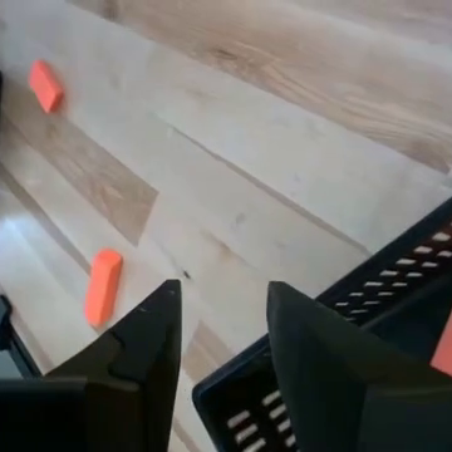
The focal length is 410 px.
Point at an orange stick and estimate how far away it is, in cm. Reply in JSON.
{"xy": [106, 268], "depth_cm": 30.7}
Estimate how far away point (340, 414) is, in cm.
6.4
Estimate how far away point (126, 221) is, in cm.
30.5
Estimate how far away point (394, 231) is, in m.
0.180
